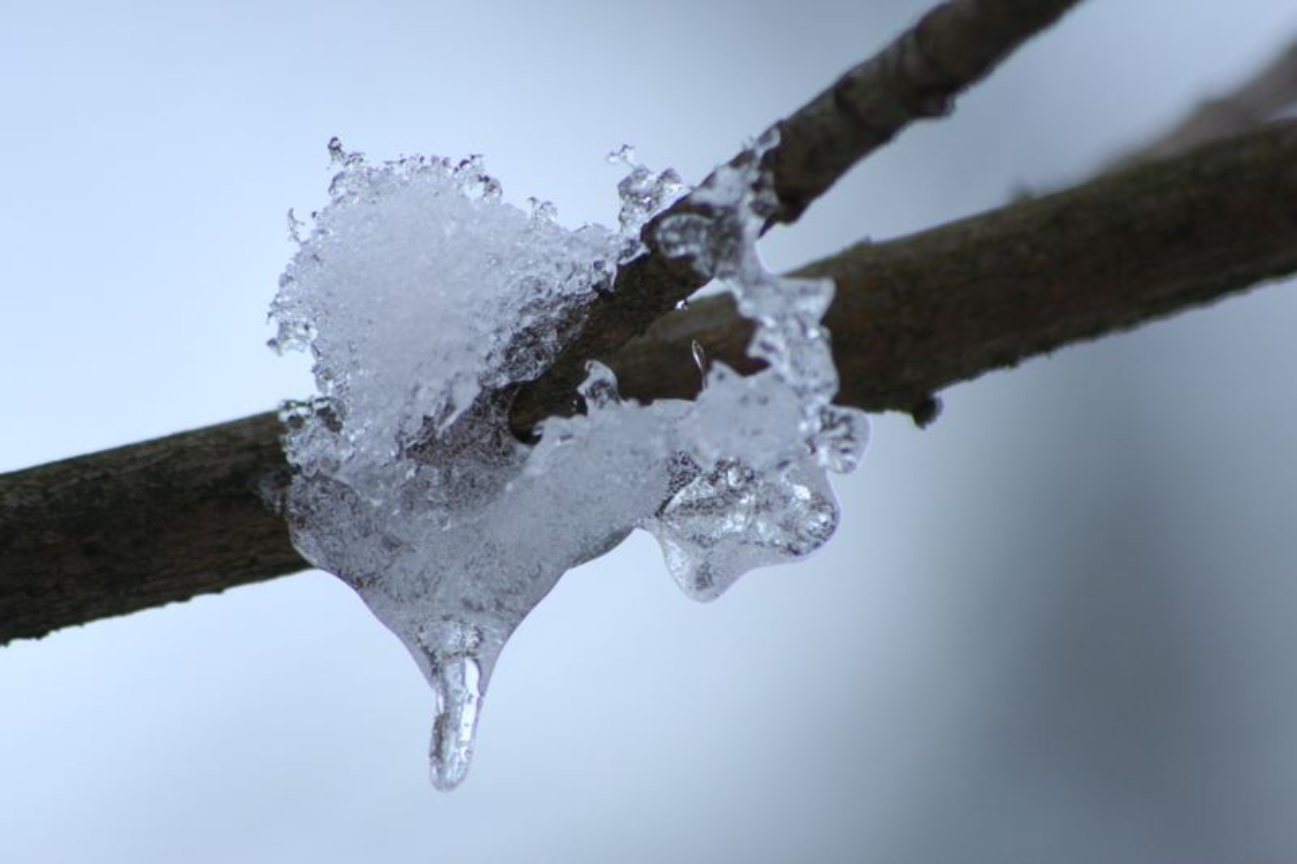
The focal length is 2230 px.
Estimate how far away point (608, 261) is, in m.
0.161
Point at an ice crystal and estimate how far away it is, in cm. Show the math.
Position in the image: (594, 475)
Edge pixels: (287, 407), (861, 417)
Apparent size = sqrt((861 - 287)**2 + (417 - 407)**2) = 574 px
True size ~ 4.3 cm
Depth = focal length * true size / apparent size = 2230 * 4.3 / 574 = 16.7 cm
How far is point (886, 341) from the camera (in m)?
0.177
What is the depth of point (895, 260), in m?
0.177
